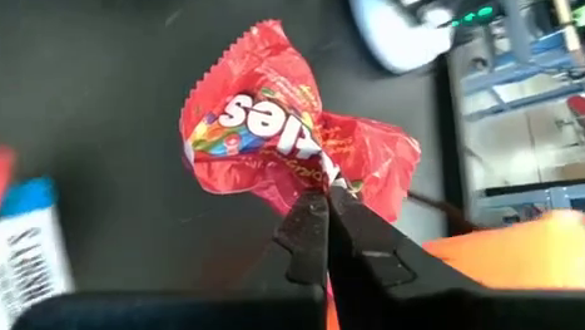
Check whether the distance from the camera to the spot at (449, 181) is below 300 mm.
Options: No | Yes
-> No
how far away is the spot at (496, 165) from the camera in this shot
Options: 1737 mm | 897 mm | 463 mm | 3366 mm
-> 3366 mm
How much farther from the camera is the spot at (569, 68) than the spot at (558, 241)?
Options: 2529 mm | 1001 mm | 1591 mm
-> 2529 mm
Find the depth of the spot at (189, 35).
Options: 220 mm | 116 mm
-> 220 mm
I'd like to know the distance between the spot at (189, 35) and the spot at (496, 165).
Options: 2267 mm | 3585 mm | 1434 mm | 907 mm
-> 3585 mm
Need the closer of the spot at (46, 9) and the spot at (543, 45) to the camera.
Options: the spot at (46, 9) | the spot at (543, 45)
-> the spot at (46, 9)
